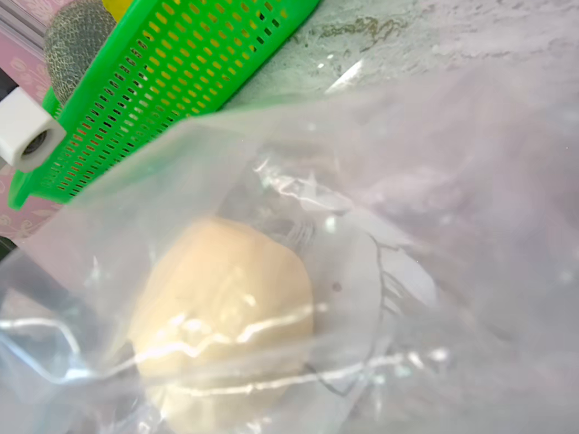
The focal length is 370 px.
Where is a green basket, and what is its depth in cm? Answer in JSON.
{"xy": [225, 0], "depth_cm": 23.6}
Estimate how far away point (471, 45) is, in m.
0.162
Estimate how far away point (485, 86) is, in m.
0.150
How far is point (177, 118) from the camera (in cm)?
30.7
